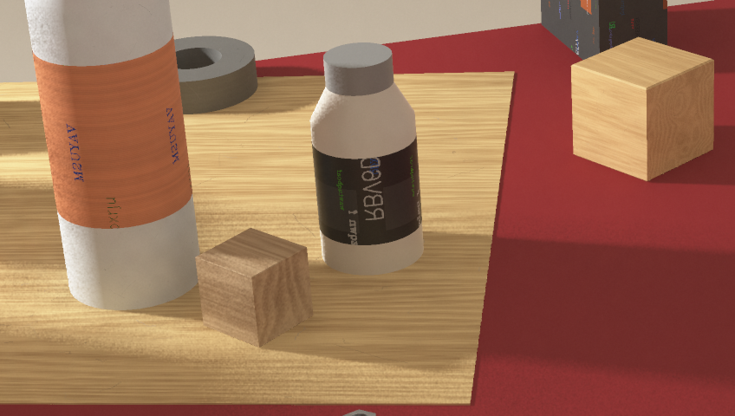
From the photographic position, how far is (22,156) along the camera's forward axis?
1013mm

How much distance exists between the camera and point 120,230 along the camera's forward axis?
32.90 inches

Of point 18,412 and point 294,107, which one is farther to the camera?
point 294,107

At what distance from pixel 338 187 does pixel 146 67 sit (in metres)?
0.102

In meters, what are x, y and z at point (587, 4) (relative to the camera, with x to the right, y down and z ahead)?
(0.119, -0.110, 1.056)

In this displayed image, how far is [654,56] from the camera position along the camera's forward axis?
94.7 centimetres

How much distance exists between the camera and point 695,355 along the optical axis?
2.574 ft

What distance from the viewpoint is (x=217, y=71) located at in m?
1.050

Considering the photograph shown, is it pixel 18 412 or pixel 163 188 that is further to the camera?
pixel 163 188

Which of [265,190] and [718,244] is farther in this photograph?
[265,190]

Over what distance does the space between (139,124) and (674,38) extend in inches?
15.54

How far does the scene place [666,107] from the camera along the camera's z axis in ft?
3.038

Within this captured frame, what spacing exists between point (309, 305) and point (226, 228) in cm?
10.2

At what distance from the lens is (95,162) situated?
2.696 feet

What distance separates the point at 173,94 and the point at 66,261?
0.094 metres

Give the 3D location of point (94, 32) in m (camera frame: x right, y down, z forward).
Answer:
(-0.112, -0.072, 0.796)

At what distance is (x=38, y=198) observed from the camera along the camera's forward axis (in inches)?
37.98

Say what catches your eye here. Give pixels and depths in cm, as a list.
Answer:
- bottle [366, 165]: 84.2 cm
